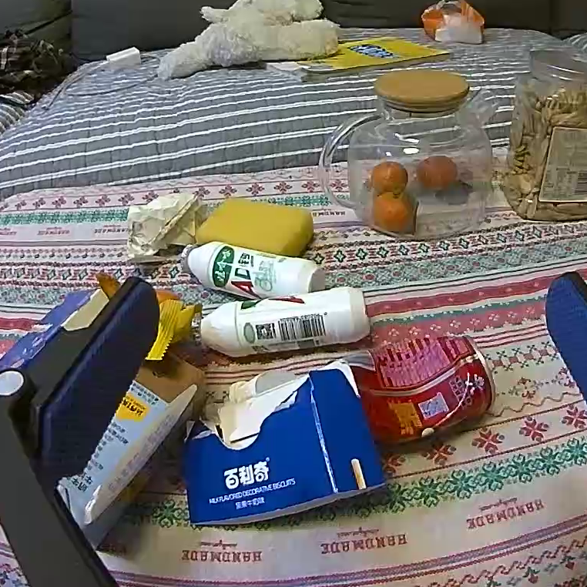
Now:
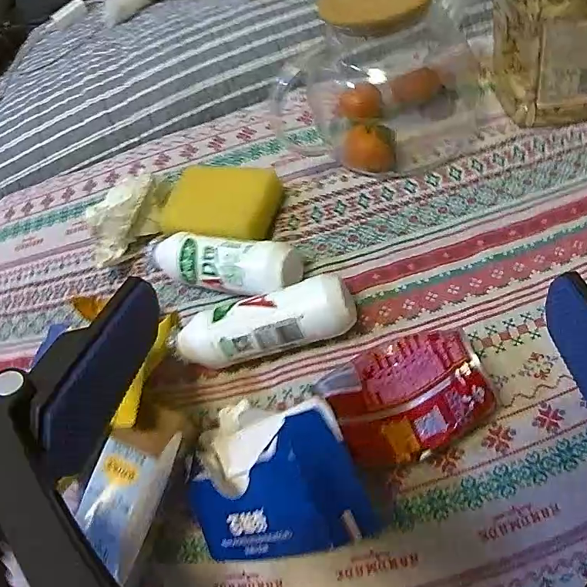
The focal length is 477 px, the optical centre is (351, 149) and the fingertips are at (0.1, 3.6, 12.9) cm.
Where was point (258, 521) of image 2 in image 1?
[259, 471]
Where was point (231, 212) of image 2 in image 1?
[267, 236]
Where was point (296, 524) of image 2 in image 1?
[301, 472]
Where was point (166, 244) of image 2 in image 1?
[201, 249]
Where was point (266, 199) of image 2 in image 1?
[301, 232]
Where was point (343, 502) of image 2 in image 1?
[353, 451]
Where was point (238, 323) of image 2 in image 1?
[264, 313]
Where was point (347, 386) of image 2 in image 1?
[364, 364]
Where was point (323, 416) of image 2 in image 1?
[345, 375]
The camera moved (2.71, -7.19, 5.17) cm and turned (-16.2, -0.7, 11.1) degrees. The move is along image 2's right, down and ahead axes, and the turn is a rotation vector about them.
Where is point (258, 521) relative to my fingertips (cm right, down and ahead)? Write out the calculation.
Match in image 1: (259, 471)
Lens distortion: too large to triangulate
Estimated depth: about 16.6 cm
Right of the camera: about -4.3 cm
Down from the camera: about 17.0 cm
Offset = (right, down, depth) - fingertips = (-4.3, 17.0, 16.6) - (0.1, 3.6, 12.9) = (-4.4, 13.4, 3.7) cm
Between the fingers? no
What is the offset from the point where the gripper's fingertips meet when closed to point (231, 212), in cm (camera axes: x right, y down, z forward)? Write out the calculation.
Match in image 1: (267, 236)
Lens distortion: small
With the camera's turn undone = (267, 236) rotated by (16.2, 0.7, -11.1) degrees = (279, 115)
Parallax in y = 115 - 212 = -97 px
Pixels from centre = 115 - 149 = -34 px
Depth = (focal length * move down - pixels from centre * move ahead) / parallax = (477 * (-7.19) - (-34) * 5.17) / (-97) = (-3429.63 - (-175.78)) / (-97) = -3253.85 / (-97) = 33.5 cm
Right of the camera: about -8.7 cm
Down from the camera: about 4.6 cm
Offset = (right, down, depth) - fingertips = (-8.7, 4.6, 33.5) - (0.1, 3.6, 12.9) = (-8.8, 1.0, 20.6) cm
Between the fingers? no
